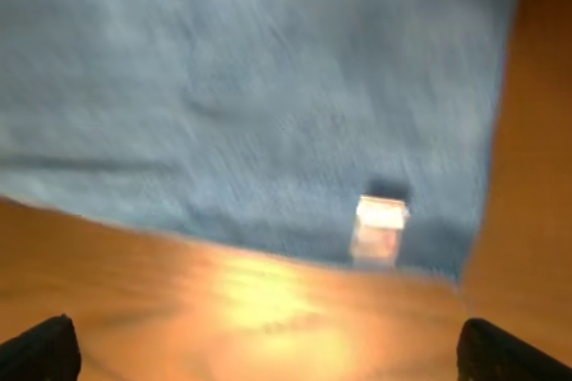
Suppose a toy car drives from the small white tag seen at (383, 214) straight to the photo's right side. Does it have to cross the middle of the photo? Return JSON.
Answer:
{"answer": "no"}
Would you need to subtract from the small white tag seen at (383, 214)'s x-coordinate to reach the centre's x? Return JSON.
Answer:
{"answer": "yes"}
